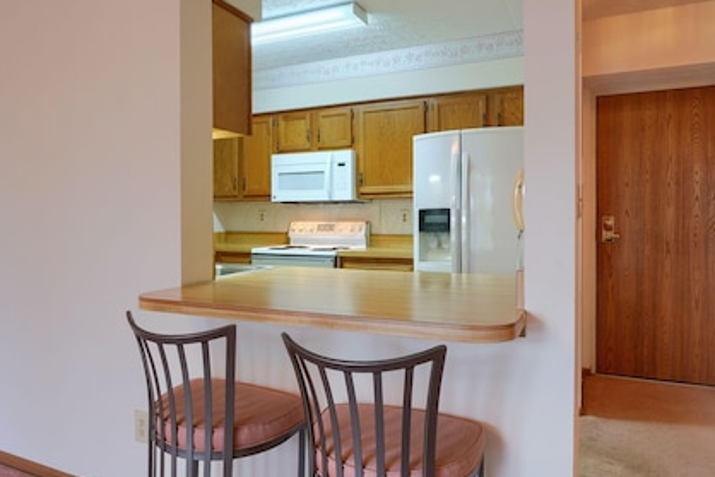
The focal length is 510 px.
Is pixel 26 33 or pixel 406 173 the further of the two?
pixel 406 173

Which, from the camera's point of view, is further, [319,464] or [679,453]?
[679,453]

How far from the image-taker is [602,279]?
3677 millimetres

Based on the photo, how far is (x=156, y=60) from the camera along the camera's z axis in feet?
6.14

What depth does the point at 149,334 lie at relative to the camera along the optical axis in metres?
1.37

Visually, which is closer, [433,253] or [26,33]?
[26,33]

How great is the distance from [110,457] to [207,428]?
1.02 m

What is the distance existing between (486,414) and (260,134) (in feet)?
11.9

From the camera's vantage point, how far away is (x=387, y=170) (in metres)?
4.05

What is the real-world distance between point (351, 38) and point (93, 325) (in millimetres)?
2651

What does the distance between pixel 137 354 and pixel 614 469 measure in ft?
7.10

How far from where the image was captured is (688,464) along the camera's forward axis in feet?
8.11

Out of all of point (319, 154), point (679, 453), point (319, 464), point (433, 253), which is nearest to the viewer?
point (319, 464)

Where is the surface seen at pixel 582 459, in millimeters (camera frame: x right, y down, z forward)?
(1076, 1052, 2526)

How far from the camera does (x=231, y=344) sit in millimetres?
1302

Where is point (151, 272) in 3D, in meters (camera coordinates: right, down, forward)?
(-0.78, 0.13, 1.93)

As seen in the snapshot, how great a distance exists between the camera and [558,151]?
4.39ft

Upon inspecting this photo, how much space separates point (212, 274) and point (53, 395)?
3.07ft

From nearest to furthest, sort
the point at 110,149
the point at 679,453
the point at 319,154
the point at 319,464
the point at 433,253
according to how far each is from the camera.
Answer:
the point at 319,464 → the point at 110,149 → the point at 679,453 → the point at 433,253 → the point at 319,154

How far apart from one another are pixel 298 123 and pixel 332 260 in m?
1.27

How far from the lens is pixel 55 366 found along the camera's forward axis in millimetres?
2209

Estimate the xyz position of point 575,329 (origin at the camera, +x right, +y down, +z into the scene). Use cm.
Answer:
(59, 24, 142)

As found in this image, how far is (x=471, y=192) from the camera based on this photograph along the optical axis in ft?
10.8
